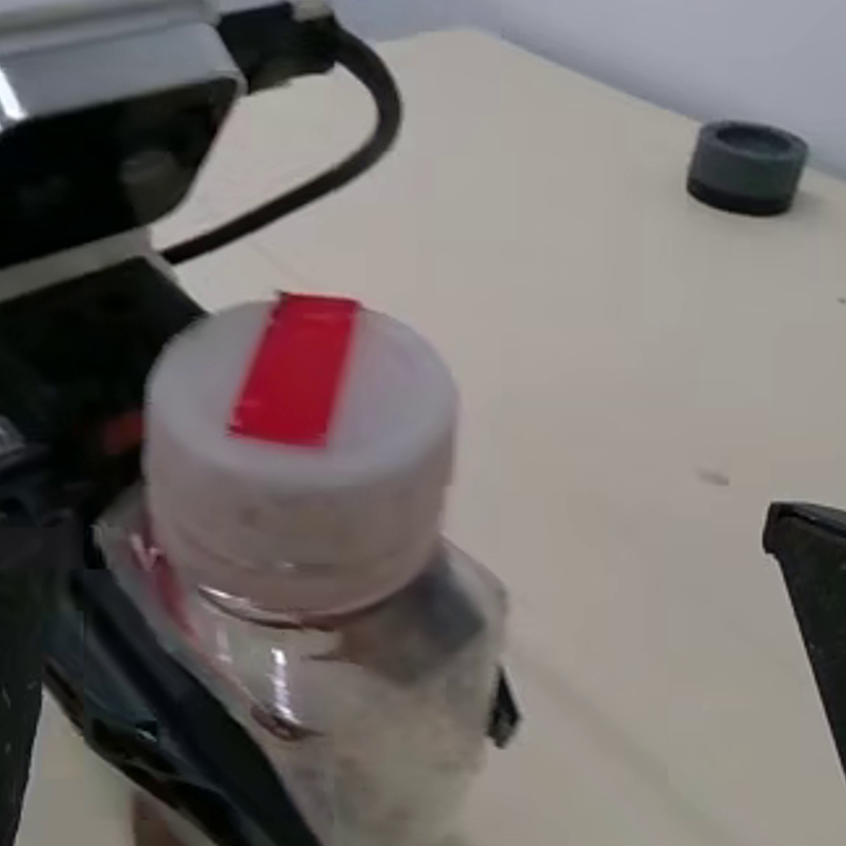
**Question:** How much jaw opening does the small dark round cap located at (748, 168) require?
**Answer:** About 0.06 metres

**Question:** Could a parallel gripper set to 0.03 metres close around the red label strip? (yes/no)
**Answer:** Yes

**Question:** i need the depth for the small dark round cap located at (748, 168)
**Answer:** About 0.60 metres

